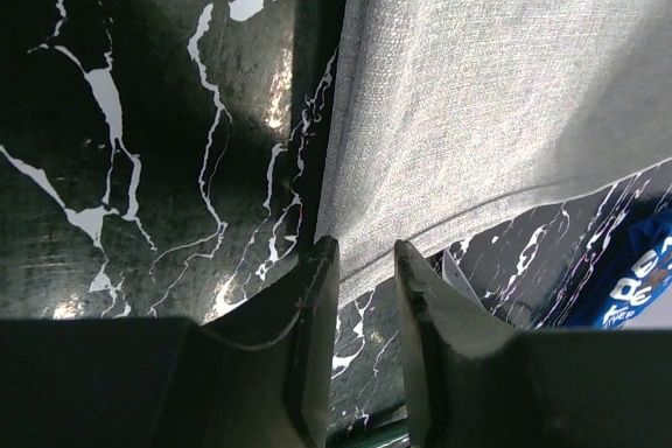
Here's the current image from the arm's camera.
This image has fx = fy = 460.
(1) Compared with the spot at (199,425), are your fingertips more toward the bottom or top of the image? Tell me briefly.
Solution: The fingertips are closer to the top edge than the spot at (199,425).
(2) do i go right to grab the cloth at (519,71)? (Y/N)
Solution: Y
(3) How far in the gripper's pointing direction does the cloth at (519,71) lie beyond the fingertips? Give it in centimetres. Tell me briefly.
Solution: Roughly 7.7 centimeters ahead of the tips.
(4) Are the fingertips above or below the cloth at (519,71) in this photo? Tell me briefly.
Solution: The fingertips appear below the cloth at (519,71) in the photo.
